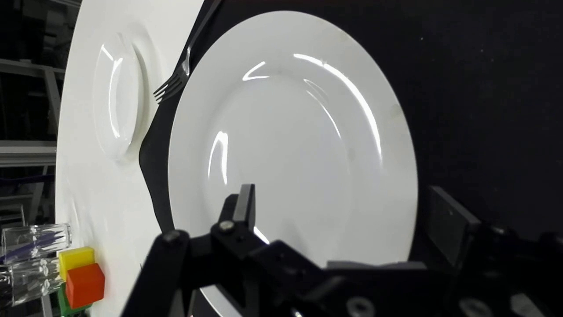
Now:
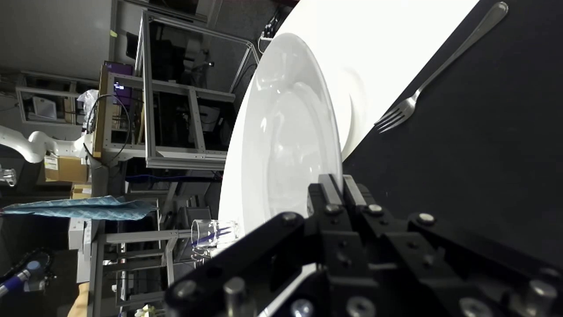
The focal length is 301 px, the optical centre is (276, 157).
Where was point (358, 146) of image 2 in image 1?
[152, 123]
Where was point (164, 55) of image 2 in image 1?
[12, 27]
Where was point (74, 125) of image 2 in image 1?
out of view
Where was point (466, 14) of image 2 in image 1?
out of view
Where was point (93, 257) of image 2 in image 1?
out of view
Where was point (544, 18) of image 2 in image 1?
out of view
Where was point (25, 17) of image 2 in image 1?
out of view
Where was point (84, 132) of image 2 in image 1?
out of view
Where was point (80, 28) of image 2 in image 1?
out of view
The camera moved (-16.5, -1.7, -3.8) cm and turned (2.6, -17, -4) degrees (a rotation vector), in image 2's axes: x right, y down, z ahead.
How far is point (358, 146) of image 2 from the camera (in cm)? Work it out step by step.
Match in image 1: (152, 123)
Lens distortion: small
Without the rotation = (152, 123) rotated by (-2.6, 17, 4) degrees = (250, 134)
Parallax in x = 250 - 358 = -108 px
Pixels from centre = 250 - 276 = -26 px
Depth = (focal length * move right - pixels from centre * move ahead) / parallax = (301 * (-16.5) - (-26) * (-3.8)) / (-108) = (-4966.5 - 98.8) / (-108) = -5065.3 / (-108) = 46.9 cm
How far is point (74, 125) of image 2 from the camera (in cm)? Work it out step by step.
Match in image 1: out of view, so can't triangulate
Depth by eye ~ 425.6 cm
